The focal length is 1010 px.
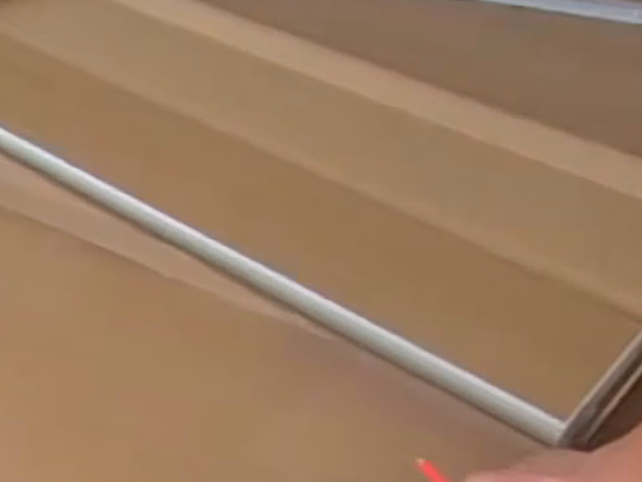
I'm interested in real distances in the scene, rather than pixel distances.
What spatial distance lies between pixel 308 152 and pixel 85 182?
0.304m

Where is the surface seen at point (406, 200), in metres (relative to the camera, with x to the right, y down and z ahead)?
(0.111, -0.054, 1.336)

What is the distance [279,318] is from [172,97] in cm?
51.0

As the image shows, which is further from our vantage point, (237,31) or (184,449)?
(237,31)

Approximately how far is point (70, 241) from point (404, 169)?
1.493 feet

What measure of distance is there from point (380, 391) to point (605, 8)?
1.209m

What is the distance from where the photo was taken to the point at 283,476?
942 mm

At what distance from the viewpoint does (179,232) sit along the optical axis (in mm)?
1219

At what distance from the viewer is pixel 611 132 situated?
1469 millimetres

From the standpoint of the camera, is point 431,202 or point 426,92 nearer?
point 431,202

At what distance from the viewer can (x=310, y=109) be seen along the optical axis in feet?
4.899

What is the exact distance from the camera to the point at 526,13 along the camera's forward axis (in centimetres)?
191.7

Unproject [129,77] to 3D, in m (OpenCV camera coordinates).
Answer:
(-0.294, -0.252, 1.537)

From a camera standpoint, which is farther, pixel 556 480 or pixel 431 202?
pixel 431 202

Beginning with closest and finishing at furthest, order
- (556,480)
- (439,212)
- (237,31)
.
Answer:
1. (556,480)
2. (439,212)
3. (237,31)

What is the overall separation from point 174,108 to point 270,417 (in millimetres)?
629

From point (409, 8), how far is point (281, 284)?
949 millimetres

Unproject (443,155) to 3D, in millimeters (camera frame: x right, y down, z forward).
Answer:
(167, -118, 1408)

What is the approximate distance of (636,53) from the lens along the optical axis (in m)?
1.674

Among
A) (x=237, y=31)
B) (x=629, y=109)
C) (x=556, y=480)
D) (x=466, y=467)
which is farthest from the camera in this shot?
(x=237, y=31)

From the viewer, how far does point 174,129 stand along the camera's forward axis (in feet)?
4.739

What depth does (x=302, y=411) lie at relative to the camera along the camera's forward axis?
1012 millimetres

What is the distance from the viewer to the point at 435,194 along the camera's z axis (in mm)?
1353
